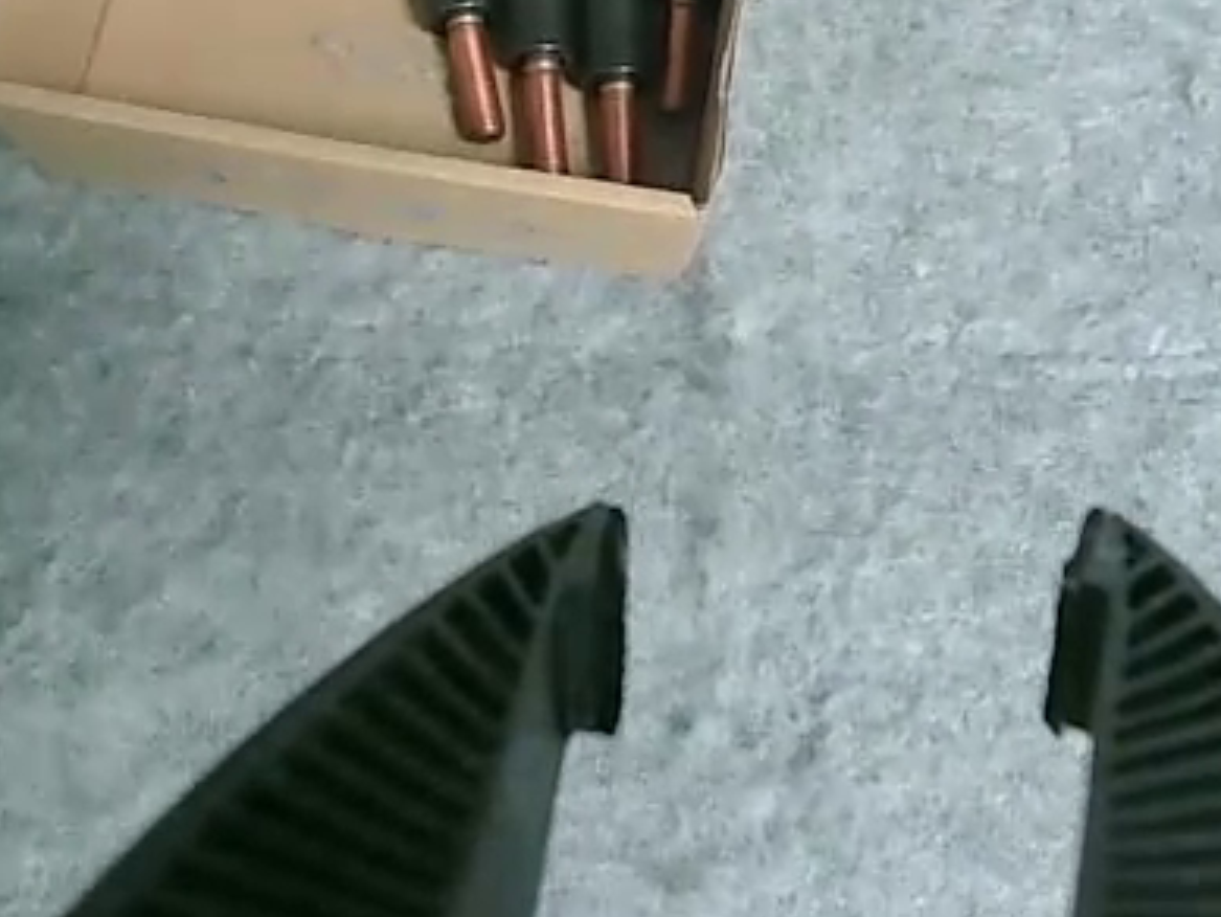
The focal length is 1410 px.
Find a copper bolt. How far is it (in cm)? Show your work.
Pixel: (469, 70)
Endpoints: (459, 16), (484, 143)
Apparent size = sqrt((484 - 459)**2 + (143 - 16)**2) = 129 px
Physical size ~ 3.1 cm
Depth = focal length * physical size / apparent size = 1410 * 3.1 / 129 = 33.9 cm
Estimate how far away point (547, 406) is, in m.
0.330
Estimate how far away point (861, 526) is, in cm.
33.1
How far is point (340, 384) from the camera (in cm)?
32.7
